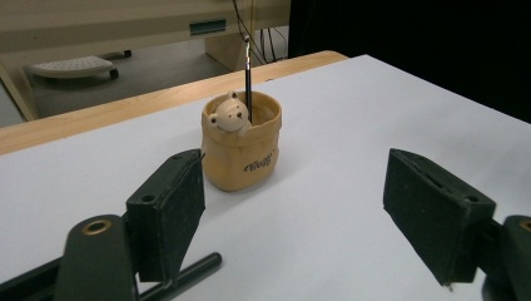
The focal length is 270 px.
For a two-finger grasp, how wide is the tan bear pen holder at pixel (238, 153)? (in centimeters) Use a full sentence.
The physical width of the tan bear pen holder at pixel (238, 153) comes out to 7.4cm.
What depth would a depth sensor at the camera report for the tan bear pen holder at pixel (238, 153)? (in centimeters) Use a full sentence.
From the viewpoint of this photo, the tan bear pen holder at pixel (238, 153) is 25.0cm away.
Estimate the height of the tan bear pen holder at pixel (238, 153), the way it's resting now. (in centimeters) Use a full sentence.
The tan bear pen holder at pixel (238, 153) rises 10.1cm from the tabletop.
